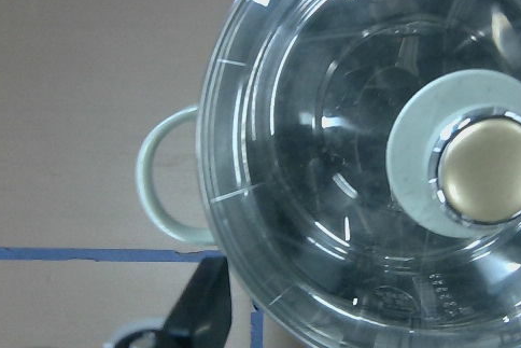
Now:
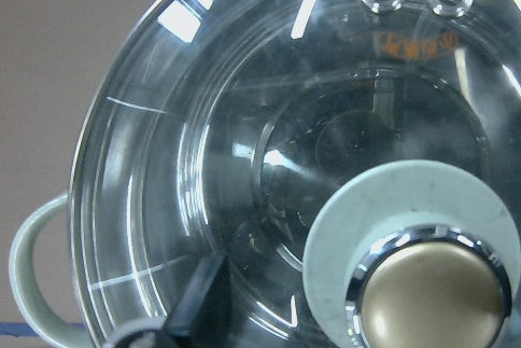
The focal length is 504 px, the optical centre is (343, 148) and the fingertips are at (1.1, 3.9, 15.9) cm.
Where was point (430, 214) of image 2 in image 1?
[489, 103]
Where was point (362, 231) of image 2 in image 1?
[435, 121]
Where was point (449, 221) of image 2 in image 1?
[504, 105]
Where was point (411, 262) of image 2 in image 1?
[478, 135]
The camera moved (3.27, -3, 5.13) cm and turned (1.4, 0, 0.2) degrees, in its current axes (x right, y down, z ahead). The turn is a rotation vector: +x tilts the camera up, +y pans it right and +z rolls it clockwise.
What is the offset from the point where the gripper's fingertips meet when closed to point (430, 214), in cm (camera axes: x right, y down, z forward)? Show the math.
Match in image 1: (489, 103)
Lens distortion: small
Corrected for the turn = (489, 103) rotated by (-1.4, 0, -0.2) degrees = (489, 115)
Shift in y = 115 - 214 = -99 px
Pixels from centre = 115 - 148 = -33 px
Depth = (focal length * move down - pixels from centre * move ahead) / shift = (504 * (-3) - (-33) * 5.13) / (-99) = (-1512 - (-169.29)) / (-99) = -1342.71 / (-99) = 13.6 cm
Right of the camera = (x - centre x) * depth / focal length = (430 - 343) * 13.6 / 504 = 2.3 cm
Down from the camera = (y - centre y) * depth / focal length = (214 - 148) * 13.6 / 504 = 1.8 cm
From the fingertips = (right, down, depth) - fingertips = (2.3, 1.8, 13.6) - (1.1, 3.9, 15.9) = (1.2, -2.1, -2.3) cm
Between the fingers? no
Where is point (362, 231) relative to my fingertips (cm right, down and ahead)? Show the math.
Match in image 1: (435, 121)
Lens distortion: small
Corrected for the turn = (435, 121) rotated by (-1.4, 0, -0.2) degrees = (435, 133)
Shift in y = 133 - 231 = -98 px
Pixels from centre = 133 - 148 = -15 px
Depth = (focal length * move down - pixels from centre * move ahead) / shift = (504 * (-3) - (-15) * 5.13) / (-98) = (-1512 - (-76.95)) / (-98) = -1435.05 / (-98) = 14.6 cm
Right of the camera = (x - centre x) * depth / focal length = (362 - 343) * 14.6 / 504 = 0.6 cm
Down from the camera = (y - centre y) * depth / focal length = (231 - 148) * 14.6 / 504 = 2.4 cm
From the fingertips = (right, down, depth) - fingertips = (0.6, 2.4, 14.6) - (1.1, 3.9, 15.9) = (-0.5, -1.5, -1.3) cm
Between the fingers? maybe
